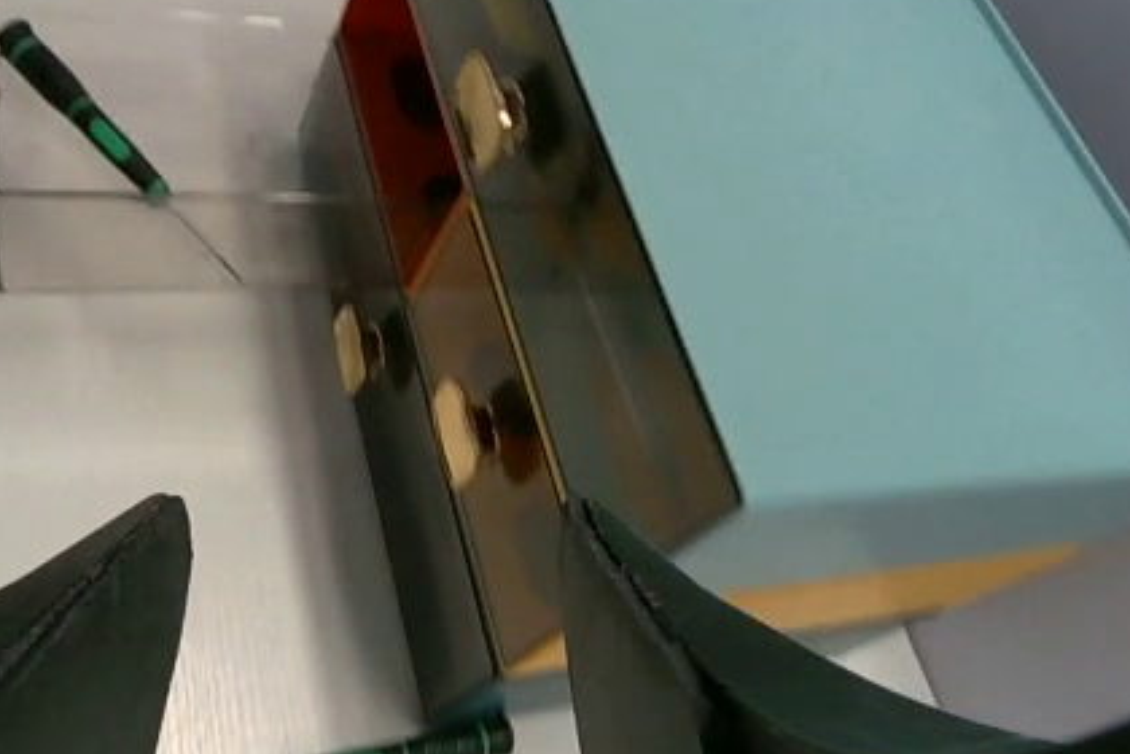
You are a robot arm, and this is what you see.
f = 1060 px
Prompt: To pick up the gold knob @ x=485, y=100, how wide is it across? Roughly is fine.
Response: 24 millimeters

Prompt: The gold knob @ x=485, y=100: how long? Roughly is fine.
Response: 38 millimeters

